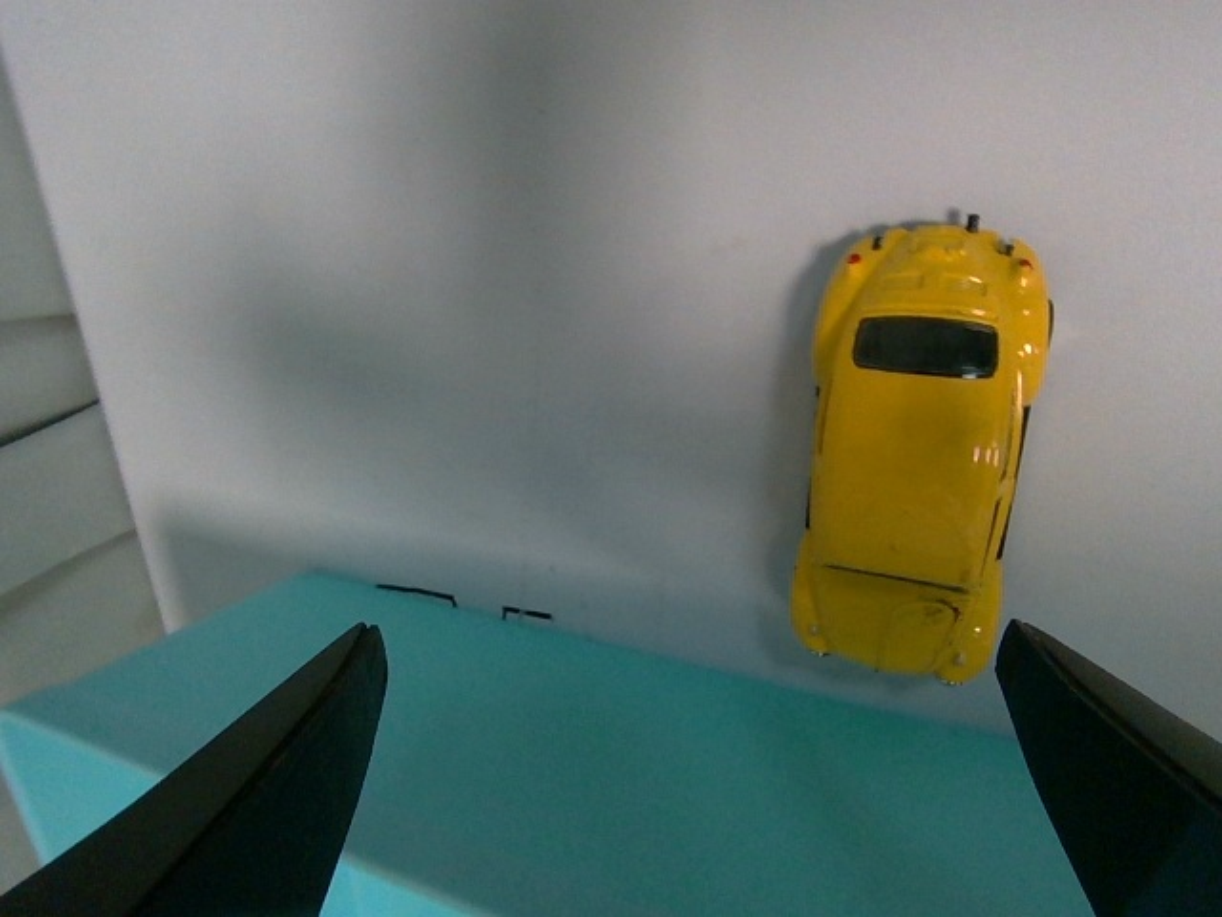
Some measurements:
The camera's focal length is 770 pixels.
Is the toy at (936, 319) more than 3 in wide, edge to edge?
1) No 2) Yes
1
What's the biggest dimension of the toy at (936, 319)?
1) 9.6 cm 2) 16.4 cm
1
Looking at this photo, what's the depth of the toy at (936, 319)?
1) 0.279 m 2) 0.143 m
2
